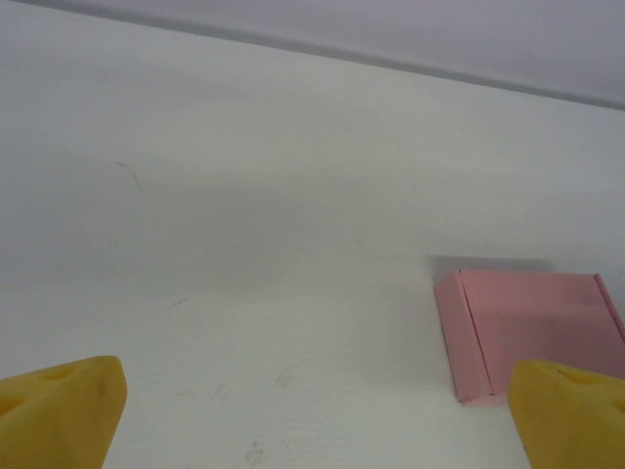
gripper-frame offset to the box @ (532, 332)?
right 16.7 centimeters, down 12.4 centimeters, forward 16.3 centimeters
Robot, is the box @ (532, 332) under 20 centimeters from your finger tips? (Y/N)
N
